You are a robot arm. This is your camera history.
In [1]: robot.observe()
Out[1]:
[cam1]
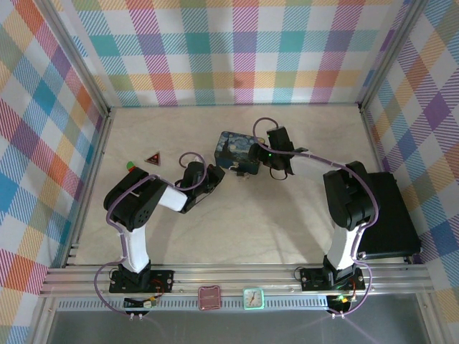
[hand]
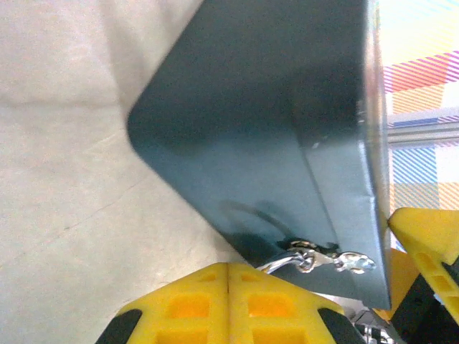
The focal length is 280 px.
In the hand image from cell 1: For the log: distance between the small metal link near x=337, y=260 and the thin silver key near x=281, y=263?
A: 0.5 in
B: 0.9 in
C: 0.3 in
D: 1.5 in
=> B
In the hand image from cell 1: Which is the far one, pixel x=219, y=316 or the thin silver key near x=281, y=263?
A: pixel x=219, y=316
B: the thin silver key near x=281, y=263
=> B
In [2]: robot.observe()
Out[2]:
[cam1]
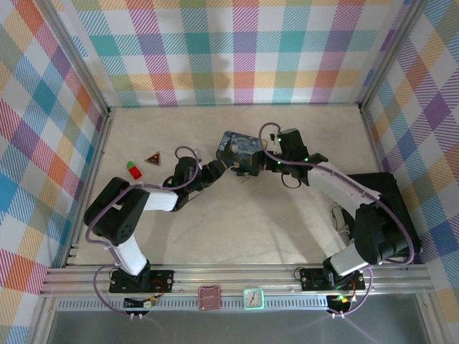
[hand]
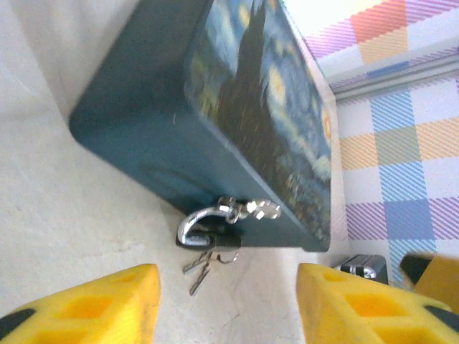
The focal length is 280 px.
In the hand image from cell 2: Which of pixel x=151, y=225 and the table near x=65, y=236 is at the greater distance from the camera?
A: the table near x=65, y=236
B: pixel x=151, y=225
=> B
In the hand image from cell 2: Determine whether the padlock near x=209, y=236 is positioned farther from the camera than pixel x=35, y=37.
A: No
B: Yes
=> B
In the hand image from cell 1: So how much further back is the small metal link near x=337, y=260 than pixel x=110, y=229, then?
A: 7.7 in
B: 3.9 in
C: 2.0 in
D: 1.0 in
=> D
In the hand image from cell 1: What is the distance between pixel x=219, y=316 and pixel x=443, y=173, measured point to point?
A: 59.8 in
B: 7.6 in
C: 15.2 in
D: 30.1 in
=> D
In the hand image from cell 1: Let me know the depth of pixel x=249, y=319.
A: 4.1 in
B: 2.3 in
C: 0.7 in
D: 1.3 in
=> B
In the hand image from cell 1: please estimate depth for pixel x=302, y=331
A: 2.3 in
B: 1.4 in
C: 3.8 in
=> A
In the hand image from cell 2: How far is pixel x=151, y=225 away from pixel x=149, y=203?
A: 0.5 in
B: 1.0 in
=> A
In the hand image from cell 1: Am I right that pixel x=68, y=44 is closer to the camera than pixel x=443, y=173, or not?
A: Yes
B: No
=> A
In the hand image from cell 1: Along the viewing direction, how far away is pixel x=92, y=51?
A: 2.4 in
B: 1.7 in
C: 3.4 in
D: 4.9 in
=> C
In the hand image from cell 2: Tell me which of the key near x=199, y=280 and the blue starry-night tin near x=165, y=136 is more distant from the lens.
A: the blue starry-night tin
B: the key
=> B
